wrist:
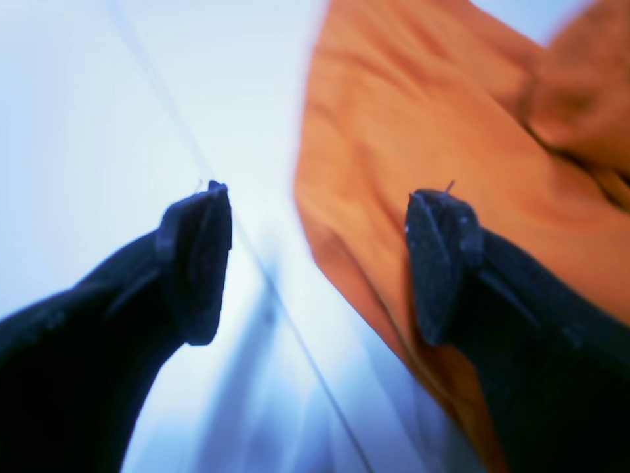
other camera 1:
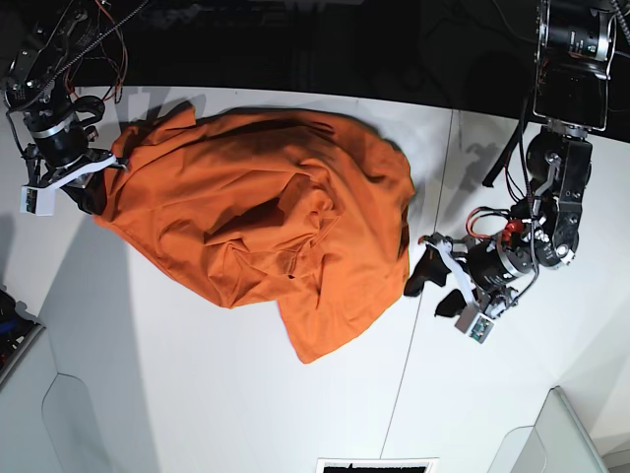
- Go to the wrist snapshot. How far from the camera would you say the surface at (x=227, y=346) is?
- about 0.171 meters
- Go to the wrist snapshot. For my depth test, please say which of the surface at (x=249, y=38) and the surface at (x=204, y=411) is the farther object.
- the surface at (x=249, y=38)
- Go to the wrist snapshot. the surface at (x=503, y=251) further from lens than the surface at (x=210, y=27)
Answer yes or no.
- no
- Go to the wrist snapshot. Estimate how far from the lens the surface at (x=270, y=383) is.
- about 0.168 meters
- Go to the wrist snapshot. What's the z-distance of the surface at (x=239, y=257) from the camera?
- about 0.181 meters
